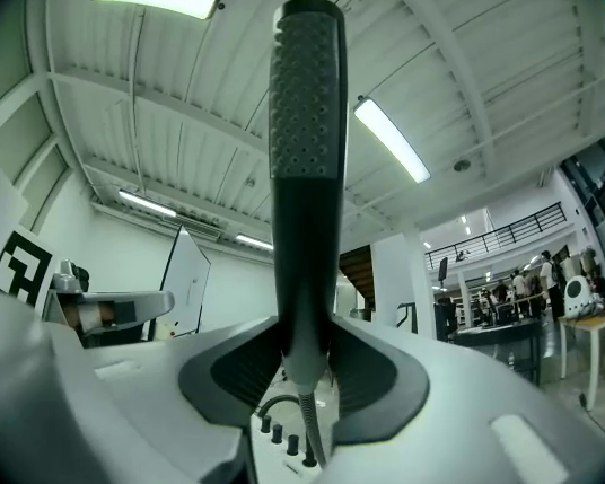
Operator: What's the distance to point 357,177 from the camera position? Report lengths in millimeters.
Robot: Looks like 2093 millimeters.
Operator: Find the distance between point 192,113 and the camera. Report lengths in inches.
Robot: Close to 48.3 inches.
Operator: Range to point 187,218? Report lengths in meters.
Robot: Depth: 3.017 meters.
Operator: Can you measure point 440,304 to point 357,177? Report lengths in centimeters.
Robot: Roughly 318.6 centimeters in a straight line.
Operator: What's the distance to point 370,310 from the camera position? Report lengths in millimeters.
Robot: Maybe 3724 millimeters.
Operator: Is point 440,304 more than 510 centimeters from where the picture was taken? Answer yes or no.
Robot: No.
